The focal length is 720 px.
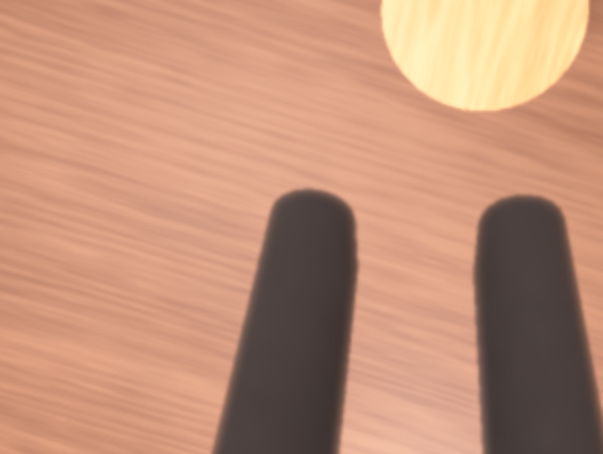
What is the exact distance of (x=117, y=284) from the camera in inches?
11.50

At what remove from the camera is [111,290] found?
294 millimetres

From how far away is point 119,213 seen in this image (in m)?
0.28

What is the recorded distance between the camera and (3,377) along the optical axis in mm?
330

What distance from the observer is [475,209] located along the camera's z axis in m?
0.24

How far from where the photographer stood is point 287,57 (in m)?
0.23
